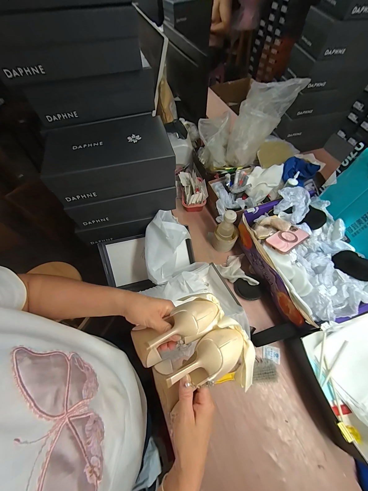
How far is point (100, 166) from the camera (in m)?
0.456
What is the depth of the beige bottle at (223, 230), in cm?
68.6
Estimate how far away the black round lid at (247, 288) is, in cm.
64.5
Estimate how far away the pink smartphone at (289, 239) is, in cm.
60.6
